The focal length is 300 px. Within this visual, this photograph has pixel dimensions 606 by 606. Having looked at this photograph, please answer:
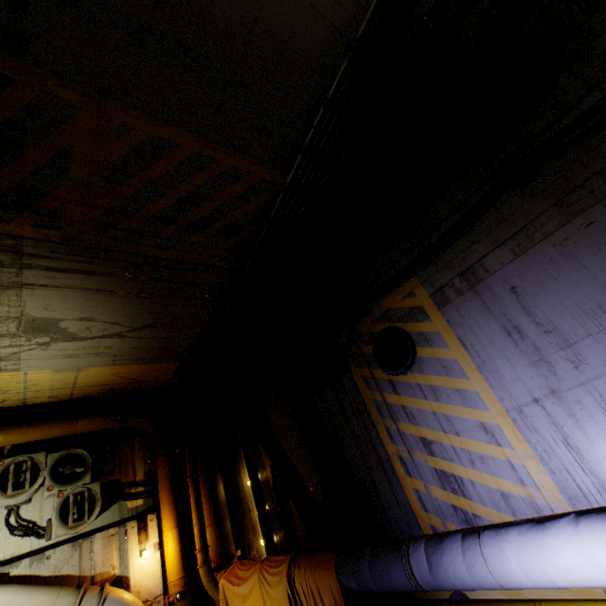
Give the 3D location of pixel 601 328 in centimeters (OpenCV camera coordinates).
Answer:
(327, 27, 331)

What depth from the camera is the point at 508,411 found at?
391cm

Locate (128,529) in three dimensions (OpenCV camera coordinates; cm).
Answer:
(-399, 518, 692)

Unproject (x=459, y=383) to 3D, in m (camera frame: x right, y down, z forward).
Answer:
(2.27, 1.17, 4.38)

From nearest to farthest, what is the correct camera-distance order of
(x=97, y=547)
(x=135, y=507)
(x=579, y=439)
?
(x=579, y=439) < (x=97, y=547) < (x=135, y=507)

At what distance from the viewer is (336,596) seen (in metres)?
4.26

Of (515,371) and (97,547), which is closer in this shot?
(515,371)

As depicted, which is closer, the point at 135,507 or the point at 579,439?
the point at 579,439

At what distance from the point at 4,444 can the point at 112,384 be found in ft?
7.24

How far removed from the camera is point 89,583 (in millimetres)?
6211

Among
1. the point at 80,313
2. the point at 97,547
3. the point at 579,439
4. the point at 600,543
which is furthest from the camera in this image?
the point at 97,547

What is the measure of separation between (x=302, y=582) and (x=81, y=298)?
5783mm

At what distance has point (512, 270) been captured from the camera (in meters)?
3.98

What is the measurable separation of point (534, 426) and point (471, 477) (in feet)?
3.76

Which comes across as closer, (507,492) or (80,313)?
(507,492)

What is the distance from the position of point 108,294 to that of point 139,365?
3.00m

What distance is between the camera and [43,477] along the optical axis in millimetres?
6496

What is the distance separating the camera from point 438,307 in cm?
469

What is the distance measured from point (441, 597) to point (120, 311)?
22.6 feet

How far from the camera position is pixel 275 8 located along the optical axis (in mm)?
2854

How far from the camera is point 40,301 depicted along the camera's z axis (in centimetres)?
479

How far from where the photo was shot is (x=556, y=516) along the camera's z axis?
2734 millimetres

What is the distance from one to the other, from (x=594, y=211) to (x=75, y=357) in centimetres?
884
